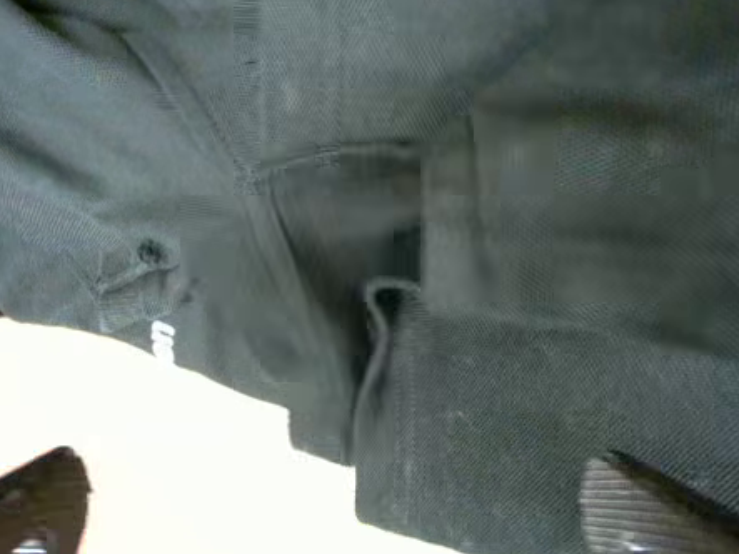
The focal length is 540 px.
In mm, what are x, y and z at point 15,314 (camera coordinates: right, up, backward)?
(-143, -15, -208)

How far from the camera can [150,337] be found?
7.67 inches

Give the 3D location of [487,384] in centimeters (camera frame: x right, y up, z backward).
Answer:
(3.1, -2.8, -14.5)

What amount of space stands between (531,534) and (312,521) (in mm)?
99

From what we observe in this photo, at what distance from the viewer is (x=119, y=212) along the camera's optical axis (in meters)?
0.166

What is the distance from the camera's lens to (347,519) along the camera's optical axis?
204 mm

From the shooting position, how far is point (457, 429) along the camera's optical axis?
0.149 meters

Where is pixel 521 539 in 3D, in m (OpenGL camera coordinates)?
(0.040, -0.070, -0.145)

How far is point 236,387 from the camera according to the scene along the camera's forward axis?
0.630 ft

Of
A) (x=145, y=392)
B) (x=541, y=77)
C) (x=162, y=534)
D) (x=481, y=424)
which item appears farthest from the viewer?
(x=162, y=534)

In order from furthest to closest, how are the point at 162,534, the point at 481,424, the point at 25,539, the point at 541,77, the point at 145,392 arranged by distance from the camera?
1. the point at 162,534
2. the point at 145,392
3. the point at 481,424
4. the point at 541,77
5. the point at 25,539

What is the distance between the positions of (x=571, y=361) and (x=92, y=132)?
5.70 inches

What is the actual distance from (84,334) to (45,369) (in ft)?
0.140

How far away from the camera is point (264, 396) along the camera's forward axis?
7.41 inches

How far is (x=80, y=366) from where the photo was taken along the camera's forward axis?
24.1cm

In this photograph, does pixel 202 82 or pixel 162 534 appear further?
pixel 162 534

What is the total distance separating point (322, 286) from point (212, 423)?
0.318 ft

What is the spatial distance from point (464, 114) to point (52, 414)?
0.830 ft

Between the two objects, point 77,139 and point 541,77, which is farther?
point 77,139

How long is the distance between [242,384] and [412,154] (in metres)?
0.103

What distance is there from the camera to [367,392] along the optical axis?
0.532ft

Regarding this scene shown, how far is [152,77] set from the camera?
0.454 feet

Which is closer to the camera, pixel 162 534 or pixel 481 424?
pixel 481 424
